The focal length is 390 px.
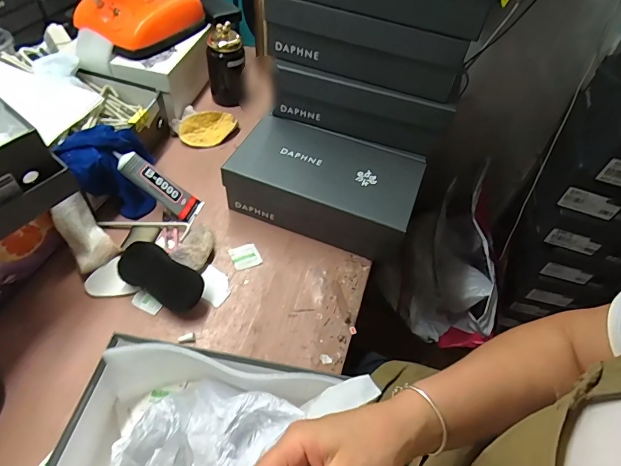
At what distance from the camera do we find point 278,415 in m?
0.421

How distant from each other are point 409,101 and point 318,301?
331 mm

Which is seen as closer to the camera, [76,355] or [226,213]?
[76,355]

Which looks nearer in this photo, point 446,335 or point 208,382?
point 208,382

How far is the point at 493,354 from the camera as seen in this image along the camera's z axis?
348 millimetres

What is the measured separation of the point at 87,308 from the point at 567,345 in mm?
579

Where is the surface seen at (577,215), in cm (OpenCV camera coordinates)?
(53.8, -3.6, 79.0)

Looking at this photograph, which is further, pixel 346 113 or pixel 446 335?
pixel 446 335

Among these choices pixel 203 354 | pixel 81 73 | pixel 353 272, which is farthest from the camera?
pixel 81 73

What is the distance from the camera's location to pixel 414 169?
64.6cm

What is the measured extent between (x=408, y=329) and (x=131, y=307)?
0.551 m

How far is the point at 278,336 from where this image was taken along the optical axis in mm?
550

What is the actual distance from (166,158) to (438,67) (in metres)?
0.488

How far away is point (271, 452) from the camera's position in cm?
26.6

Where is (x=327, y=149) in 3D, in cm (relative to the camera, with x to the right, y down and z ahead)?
(2.8, -14.0, 66.0)

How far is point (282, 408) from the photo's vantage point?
0.421 m

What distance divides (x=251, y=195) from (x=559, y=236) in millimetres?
654

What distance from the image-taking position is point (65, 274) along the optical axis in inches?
22.67

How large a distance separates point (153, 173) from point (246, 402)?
0.387 m

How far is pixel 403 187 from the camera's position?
0.607m

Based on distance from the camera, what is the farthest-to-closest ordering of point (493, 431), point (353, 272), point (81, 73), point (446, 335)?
point (446, 335)
point (81, 73)
point (353, 272)
point (493, 431)

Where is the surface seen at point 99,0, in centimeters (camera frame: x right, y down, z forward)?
(-39.4, -43.2, 73.1)

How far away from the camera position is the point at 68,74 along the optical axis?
702 millimetres
